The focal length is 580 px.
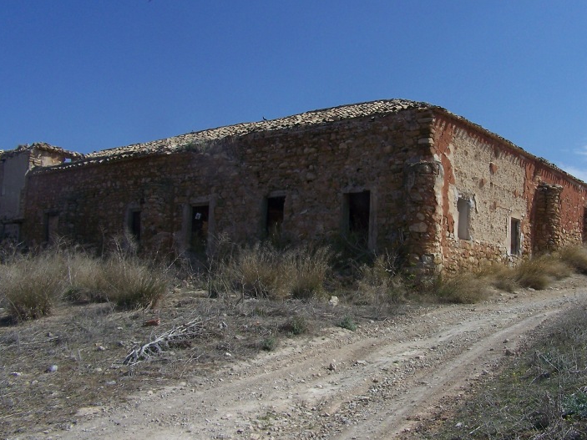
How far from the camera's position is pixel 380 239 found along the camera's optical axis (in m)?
11.2

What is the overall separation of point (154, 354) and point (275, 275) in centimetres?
338

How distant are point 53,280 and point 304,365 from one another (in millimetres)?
4631

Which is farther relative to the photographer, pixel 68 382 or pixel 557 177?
pixel 557 177

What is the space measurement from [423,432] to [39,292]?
6.17 meters

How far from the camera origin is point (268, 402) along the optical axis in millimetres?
5333

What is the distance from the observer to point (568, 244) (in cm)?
1689

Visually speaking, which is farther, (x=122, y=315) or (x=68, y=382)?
(x=122, y=315)

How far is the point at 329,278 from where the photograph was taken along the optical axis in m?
10.7

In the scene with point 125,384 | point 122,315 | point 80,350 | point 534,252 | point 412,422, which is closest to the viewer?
point 412,422

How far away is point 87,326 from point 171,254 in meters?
7.05

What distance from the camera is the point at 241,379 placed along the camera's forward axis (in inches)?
231

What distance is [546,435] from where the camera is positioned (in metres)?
3.56

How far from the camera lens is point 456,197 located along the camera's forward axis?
11.6 meters

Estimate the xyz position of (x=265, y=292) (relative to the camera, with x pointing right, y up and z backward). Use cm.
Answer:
(-44, -116, -929)

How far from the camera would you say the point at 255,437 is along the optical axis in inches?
181

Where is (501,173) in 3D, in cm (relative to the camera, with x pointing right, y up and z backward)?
(488, 110, -1371)

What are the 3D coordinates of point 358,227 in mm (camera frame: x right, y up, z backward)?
(1334, -154, -11925)

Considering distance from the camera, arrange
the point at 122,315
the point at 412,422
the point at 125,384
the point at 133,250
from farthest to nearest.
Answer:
1. the point at 133,250
2. the point at 122,315
3. the point at 125,384
4. the point at 412,422

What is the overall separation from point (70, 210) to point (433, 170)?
10.9 m

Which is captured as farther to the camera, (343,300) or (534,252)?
(534,252)

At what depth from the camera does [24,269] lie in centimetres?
922

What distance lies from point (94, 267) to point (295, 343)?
16.2ft
